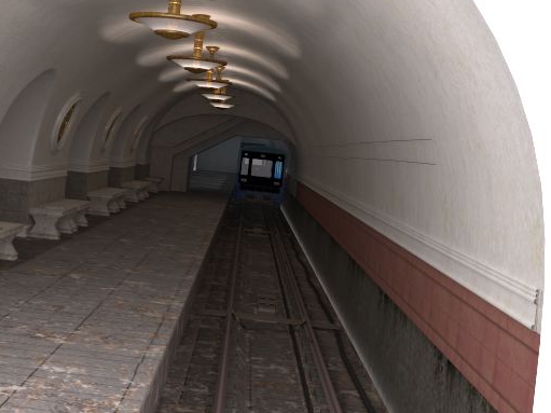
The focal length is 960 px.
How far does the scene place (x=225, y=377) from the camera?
39.0 ft

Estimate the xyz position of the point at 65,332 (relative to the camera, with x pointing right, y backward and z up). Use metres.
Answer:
(-1.99, -8.97, -1.20)

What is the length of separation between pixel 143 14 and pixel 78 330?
350 cm

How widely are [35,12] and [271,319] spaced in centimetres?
724

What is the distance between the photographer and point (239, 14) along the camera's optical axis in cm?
1458

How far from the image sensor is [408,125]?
1022cm

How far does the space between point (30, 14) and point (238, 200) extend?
3219cm

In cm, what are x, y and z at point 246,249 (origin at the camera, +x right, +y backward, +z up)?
(-88, -2893, -129)

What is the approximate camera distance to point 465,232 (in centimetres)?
818

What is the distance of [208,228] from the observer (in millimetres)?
22160

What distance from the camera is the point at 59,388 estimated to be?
7024mm

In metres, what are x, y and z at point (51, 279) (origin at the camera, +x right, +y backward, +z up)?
(-2.84, -11.98, -0.94)

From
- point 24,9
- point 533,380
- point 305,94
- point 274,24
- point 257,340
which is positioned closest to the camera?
point 533,380

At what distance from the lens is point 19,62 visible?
12.7 m

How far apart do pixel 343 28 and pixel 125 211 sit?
1449 cm

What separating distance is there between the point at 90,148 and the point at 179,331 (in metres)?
11.9

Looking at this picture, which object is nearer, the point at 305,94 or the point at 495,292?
the point at 495,292

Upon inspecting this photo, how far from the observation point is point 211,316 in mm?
16575

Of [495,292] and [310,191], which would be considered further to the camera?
[310,191]

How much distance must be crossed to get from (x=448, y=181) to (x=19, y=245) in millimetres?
8457

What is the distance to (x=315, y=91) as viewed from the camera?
59.0 feet

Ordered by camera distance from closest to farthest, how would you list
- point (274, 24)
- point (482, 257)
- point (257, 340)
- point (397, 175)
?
1. point (482, 257)
2. point (397, 175)
3. point (274, 24)
4. point (257, 340)

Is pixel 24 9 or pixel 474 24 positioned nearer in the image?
pixel 474 24
